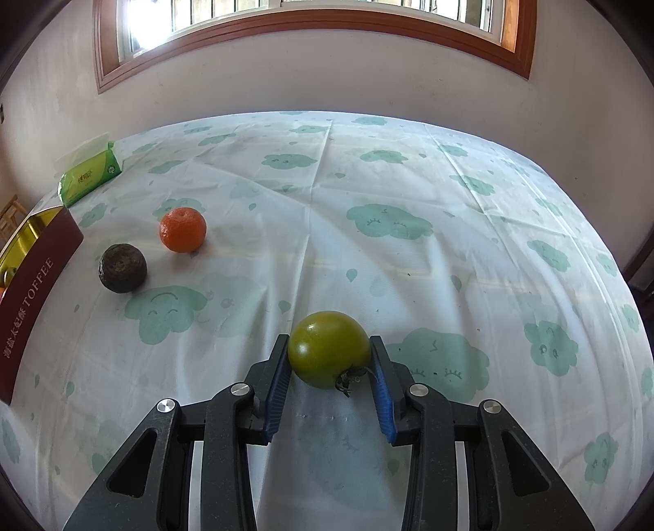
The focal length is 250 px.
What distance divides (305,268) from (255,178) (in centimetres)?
14.2

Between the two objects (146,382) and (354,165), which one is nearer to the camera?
(146,382)

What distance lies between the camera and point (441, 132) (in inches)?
15.86

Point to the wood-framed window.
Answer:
(310, 19)

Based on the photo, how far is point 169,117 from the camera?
2.022ft

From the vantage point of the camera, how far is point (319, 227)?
0.189 metres

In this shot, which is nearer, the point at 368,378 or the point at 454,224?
the point at 368,378

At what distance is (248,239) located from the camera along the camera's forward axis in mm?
182

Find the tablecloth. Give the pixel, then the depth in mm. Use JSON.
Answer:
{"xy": [408, 184], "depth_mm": 245}

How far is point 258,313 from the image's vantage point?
142 mm

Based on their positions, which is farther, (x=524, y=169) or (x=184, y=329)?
(x=524, y=169)

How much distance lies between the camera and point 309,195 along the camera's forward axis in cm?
21.9

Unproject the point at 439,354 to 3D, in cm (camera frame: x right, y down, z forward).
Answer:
(6.1, 4.3, 12.5)

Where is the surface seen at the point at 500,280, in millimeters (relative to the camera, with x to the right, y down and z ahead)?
(134, 2, 164)

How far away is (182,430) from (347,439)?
7.3cm

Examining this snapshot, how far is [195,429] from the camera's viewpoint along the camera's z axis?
0.062m

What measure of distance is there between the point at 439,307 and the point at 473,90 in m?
0.737

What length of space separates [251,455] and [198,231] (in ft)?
0.491

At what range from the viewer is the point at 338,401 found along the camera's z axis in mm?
111

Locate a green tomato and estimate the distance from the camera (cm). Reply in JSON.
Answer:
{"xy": [329, 347], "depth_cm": 9.6}
